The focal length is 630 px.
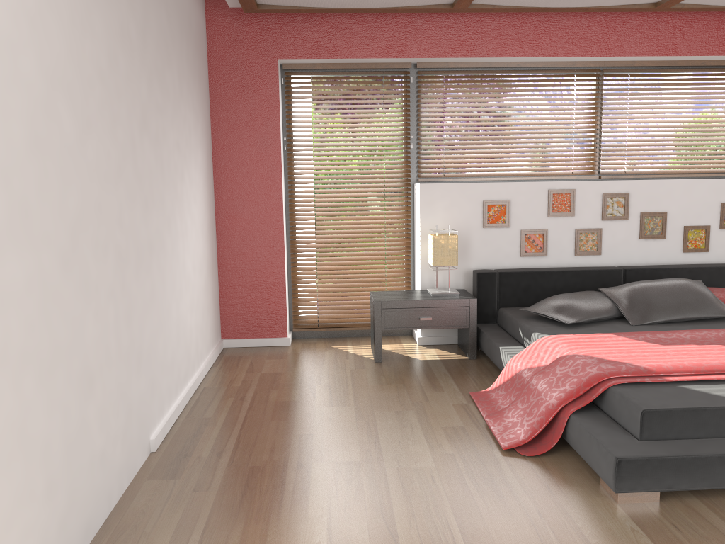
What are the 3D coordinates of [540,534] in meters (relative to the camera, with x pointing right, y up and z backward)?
(0.61, -0.90, -2.15)

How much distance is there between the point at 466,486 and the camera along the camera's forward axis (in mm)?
2494

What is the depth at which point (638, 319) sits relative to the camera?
389 centimetres

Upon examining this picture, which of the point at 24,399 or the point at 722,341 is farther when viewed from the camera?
the point at 722,341

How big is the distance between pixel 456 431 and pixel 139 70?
224cm

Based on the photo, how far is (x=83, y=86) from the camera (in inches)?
86.1

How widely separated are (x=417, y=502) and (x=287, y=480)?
55 cm

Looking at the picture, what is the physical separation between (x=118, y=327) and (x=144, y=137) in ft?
3.08

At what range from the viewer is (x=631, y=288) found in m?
4.06

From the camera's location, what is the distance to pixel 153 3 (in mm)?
3106

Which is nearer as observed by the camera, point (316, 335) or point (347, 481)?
point (347, 481)

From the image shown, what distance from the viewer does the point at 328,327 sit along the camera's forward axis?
497 centimetres

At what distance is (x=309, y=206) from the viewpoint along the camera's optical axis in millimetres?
4812

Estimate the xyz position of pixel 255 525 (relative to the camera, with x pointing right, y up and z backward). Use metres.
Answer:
(-0.38, -0.90, -2.23)

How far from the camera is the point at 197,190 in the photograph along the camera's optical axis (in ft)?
13.2

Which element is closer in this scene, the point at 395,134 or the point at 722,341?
the point at 722,341

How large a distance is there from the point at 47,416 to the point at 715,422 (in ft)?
7.86

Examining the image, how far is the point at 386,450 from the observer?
285 cm

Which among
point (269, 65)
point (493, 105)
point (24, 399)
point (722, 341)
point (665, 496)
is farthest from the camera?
point (493, 105)

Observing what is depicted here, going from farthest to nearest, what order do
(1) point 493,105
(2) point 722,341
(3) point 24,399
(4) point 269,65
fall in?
(1) point 493,105 → (4) point 269,65 → (2) point 722,341 → (3) point 24,399

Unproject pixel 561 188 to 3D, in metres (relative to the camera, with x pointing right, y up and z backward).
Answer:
(1.47, 0.62, -4.62)

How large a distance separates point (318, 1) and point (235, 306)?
221 centimetres

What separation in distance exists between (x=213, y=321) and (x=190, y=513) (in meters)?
2.23
